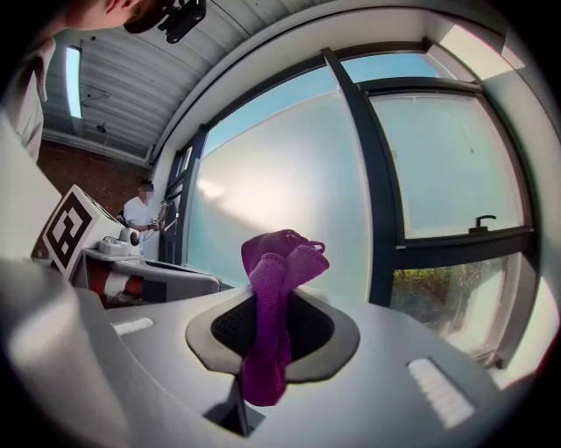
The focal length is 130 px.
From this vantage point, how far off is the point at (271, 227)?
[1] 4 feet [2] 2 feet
2
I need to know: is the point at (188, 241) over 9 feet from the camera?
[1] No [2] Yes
1
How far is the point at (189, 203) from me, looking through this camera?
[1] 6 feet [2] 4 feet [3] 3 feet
2
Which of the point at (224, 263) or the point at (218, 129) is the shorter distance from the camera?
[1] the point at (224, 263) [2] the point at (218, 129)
1
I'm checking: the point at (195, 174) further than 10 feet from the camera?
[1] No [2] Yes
1
